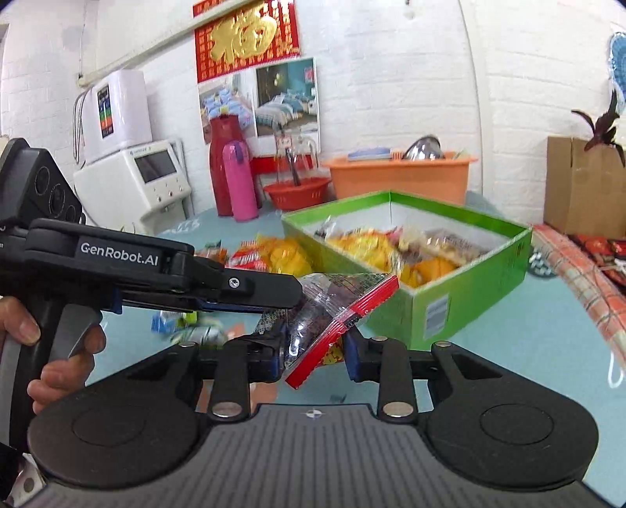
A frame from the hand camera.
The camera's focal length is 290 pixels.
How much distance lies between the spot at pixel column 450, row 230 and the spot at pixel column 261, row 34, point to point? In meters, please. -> 0.79 meters.
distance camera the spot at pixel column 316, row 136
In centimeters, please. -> 78 centimeters.
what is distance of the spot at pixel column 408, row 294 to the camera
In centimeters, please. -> 21 centimeters.
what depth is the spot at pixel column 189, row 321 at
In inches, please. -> 12 inches.
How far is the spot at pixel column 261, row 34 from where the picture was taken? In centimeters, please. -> 69 centimeters.
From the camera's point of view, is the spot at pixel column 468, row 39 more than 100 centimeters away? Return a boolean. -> False
